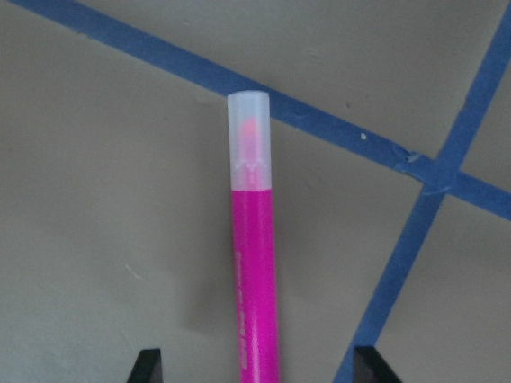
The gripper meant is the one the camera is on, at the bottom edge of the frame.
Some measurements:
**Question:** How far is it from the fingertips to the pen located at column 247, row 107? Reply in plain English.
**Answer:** Straight-line range from the fingertips to the pen located at column 247, row 107: 10 centimetres.

